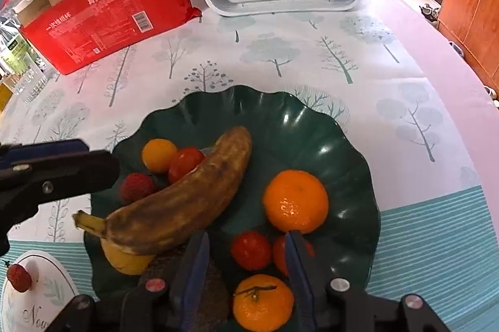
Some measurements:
Does the round red tomato at (250, 249) measure more than 4 centimeters in width? Yes or no?
no
The dark green dish at (294, 136) needs to end up where the round red tomato at (250, 249) is; how far left/right, up/down and forward/back should it go by the camera's axes? Measure in cm. Round it.
4 left, 8 down and 5 back
